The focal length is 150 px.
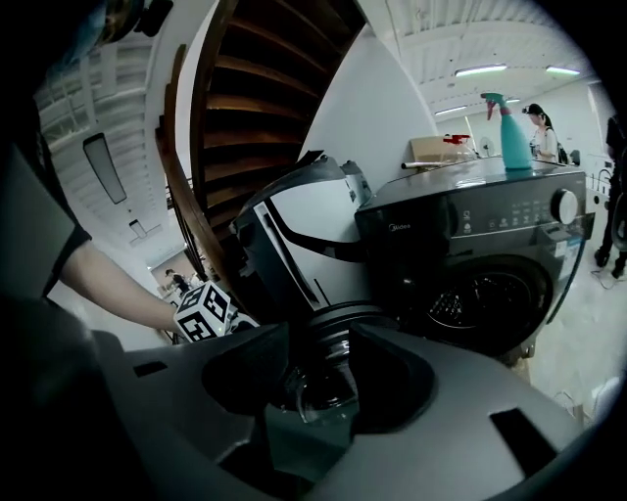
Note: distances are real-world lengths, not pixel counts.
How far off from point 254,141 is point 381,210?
52.78 inches

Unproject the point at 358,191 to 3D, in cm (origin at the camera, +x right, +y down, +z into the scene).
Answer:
(34.1, -50.6, 113.6)

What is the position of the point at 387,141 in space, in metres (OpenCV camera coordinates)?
(0.715, -1.126, 1.199)

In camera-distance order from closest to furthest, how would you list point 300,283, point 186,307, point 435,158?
point 186,307, point 300,283, point 435,158

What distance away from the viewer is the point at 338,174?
2.137ft

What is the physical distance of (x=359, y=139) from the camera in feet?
4.25

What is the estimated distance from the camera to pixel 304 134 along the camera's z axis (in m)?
1.46

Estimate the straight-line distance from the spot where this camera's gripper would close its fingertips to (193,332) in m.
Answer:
0.21

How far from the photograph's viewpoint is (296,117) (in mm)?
1179

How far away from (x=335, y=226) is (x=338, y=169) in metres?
0.32

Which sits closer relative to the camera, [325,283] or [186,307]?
[186,307]

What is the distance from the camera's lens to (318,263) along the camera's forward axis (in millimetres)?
661

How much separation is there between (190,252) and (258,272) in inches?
85.65

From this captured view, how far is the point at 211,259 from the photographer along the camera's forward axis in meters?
1.22

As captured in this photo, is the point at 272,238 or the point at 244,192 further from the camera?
the point at 244,192

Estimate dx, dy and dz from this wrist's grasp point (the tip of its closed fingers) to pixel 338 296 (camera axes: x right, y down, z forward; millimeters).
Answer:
(116, 160, 606)

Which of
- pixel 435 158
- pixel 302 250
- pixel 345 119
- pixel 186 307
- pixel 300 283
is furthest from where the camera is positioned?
pixel 345 119

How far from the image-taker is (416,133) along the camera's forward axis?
1.04m

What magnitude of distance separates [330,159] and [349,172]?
0.53 meters

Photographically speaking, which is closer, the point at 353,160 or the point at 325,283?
the point at 325,283

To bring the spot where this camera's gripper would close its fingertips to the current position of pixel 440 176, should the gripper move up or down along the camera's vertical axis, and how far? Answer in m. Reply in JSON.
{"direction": "up", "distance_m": 0.284}

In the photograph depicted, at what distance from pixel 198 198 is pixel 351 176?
1310 mm

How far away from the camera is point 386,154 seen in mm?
1270

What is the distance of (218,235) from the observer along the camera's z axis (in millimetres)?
1456

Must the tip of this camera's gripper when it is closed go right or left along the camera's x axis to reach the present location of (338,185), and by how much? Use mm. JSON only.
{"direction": "right", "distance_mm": 105}

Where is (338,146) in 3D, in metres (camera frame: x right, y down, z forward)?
(0.243, -1.175, 1.414)

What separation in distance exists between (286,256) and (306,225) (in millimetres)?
189
